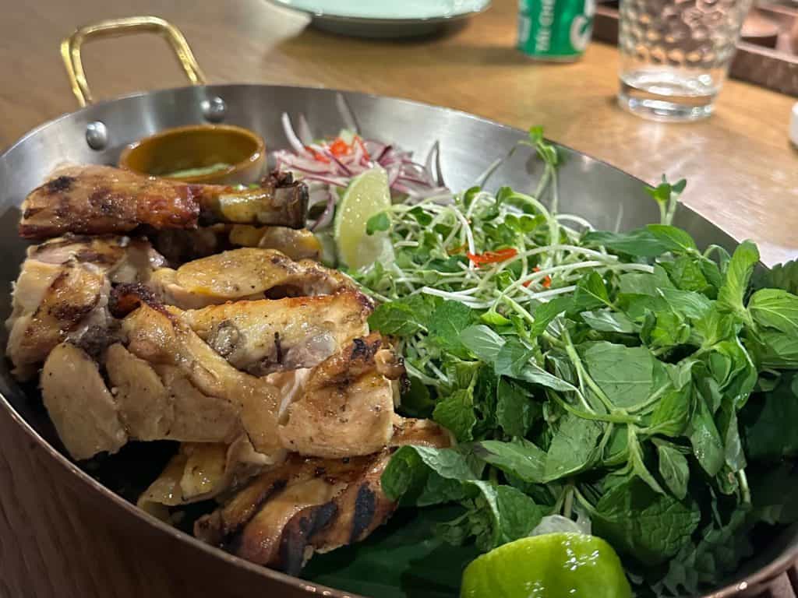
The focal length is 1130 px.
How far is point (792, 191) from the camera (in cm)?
54.8
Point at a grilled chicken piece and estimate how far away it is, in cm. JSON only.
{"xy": [153, 203], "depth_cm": 42.3}
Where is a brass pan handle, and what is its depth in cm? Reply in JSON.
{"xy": [118, 30], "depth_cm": 53.1}
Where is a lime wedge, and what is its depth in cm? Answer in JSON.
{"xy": [357, 218], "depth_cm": 47.8}
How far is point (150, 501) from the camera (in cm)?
36.1
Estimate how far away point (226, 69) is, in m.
0.670
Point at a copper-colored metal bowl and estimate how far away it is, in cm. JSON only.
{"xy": [199, 155], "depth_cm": 51.2}
